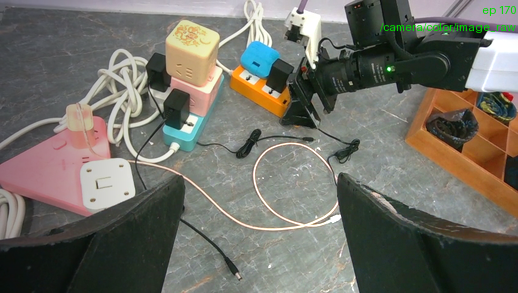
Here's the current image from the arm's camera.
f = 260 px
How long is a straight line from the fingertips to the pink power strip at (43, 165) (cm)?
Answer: Approx. 31.8 centimetres
